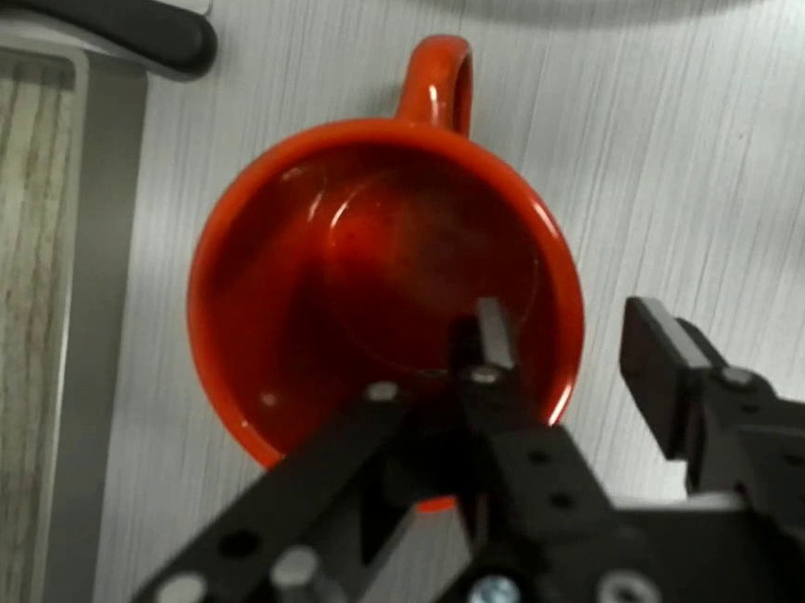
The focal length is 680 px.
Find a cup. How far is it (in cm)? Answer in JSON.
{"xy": [379, 226], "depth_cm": 21.0}
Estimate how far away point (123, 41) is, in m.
0.231
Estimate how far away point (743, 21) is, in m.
0.207
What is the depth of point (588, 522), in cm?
8.4
